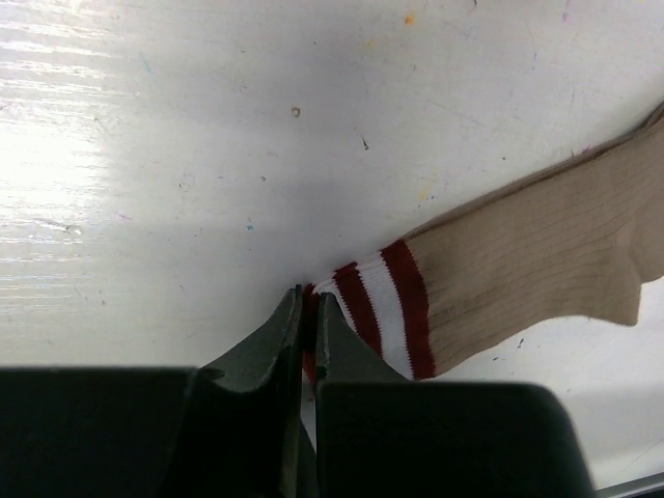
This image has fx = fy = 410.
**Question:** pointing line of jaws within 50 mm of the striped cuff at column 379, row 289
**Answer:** yes

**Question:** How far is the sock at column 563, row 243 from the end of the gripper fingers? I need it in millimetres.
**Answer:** 119 mm

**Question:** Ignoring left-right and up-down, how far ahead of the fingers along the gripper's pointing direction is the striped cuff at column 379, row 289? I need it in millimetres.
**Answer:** 13 mm

